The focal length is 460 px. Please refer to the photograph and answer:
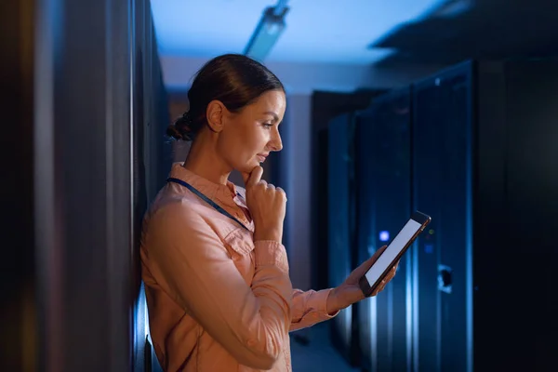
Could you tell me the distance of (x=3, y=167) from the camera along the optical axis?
1.91 ft

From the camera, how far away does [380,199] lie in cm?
304

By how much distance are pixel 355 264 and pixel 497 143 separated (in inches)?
70.6

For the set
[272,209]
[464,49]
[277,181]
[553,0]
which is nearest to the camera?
[272,209]

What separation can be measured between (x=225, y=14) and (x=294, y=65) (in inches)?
61.6

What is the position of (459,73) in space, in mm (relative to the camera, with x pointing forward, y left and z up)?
(2039, -799, 499)

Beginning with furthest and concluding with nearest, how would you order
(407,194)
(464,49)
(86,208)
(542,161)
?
1. (464,49)
2. (407,194)
3. (542,161)
4. (86,208)

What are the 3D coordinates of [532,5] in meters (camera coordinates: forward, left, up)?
(3.19, -1.75, 1.25)

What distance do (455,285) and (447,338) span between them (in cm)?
29

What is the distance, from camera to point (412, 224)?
1227 millimetres

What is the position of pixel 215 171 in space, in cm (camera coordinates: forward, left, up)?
(113, 16, 4)

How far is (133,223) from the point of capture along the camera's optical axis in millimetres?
879

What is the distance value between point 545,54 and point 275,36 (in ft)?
9.48

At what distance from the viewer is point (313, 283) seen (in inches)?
192

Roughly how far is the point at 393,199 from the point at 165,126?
1461 millimetres

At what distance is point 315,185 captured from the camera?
4902mm

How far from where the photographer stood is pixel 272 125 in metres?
1.10

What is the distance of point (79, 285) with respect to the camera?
0.73 meters

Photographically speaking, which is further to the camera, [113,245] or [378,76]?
[378,76]

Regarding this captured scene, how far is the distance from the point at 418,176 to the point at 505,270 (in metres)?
0.72

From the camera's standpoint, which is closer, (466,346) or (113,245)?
(113,245)

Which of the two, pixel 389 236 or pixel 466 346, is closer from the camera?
pixel 466 346

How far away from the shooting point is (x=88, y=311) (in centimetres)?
74
